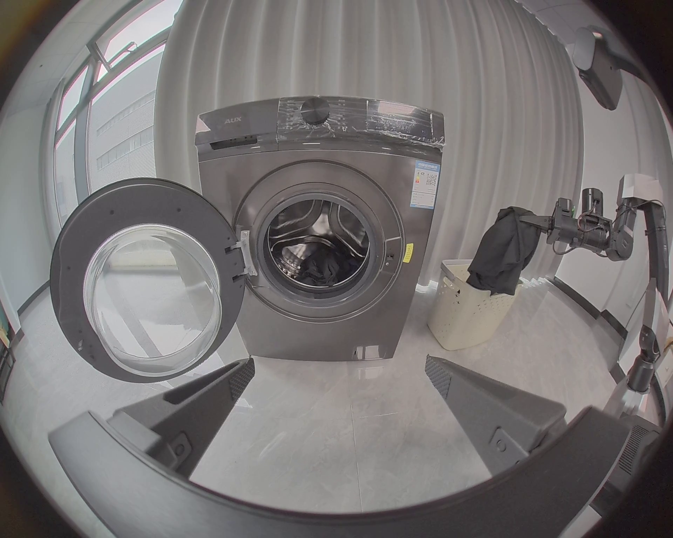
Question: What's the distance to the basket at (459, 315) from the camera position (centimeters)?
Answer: 63

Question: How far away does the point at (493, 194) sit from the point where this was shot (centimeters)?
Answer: 89

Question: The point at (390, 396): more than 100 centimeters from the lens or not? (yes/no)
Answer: No.

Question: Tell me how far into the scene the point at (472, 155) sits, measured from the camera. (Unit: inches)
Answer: 31

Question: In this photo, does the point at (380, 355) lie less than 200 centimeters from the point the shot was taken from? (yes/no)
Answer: Yes.

